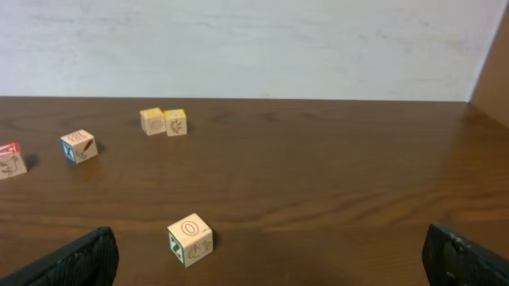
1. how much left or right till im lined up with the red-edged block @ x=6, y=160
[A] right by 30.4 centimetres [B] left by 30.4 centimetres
B
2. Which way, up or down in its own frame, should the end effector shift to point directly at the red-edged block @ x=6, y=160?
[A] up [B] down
B
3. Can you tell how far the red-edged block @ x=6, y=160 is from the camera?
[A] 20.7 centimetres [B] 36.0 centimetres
B
